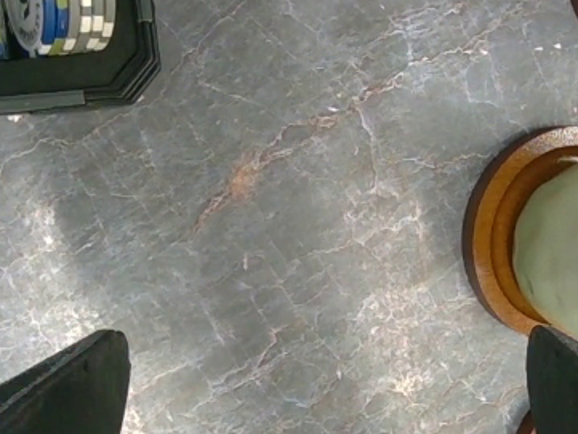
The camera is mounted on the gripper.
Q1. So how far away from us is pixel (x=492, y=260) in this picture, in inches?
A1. It's 13.0 inches away.

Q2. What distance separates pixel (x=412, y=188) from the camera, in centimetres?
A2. I'd estimate 32.8 centimetres.

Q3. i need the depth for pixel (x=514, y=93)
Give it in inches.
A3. Roughly 13.2 inches.

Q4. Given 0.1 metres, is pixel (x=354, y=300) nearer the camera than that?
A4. No

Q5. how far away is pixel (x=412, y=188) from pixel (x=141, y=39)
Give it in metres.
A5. About 0.145 metres apart.

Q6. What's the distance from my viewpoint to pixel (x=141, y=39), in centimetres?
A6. Approximately 24.5 centimetres.

